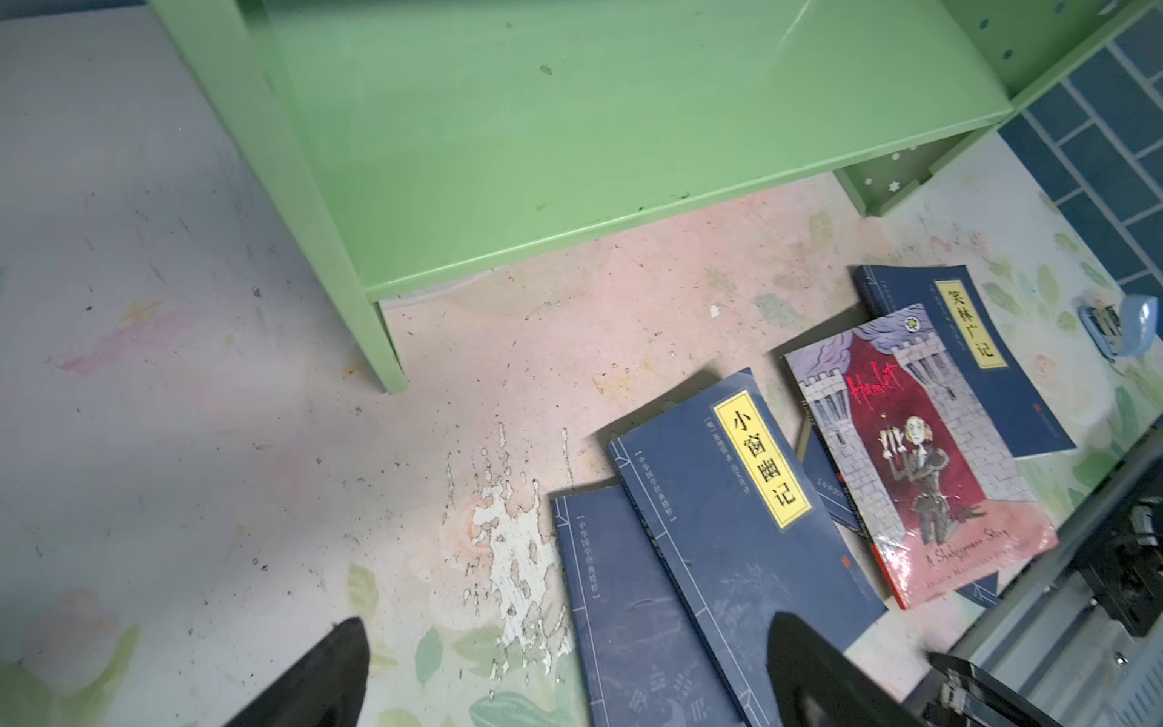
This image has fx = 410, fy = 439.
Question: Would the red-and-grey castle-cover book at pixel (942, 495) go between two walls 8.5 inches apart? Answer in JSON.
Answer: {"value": true}

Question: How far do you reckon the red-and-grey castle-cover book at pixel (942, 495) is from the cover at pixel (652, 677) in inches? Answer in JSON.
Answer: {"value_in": 10.6}

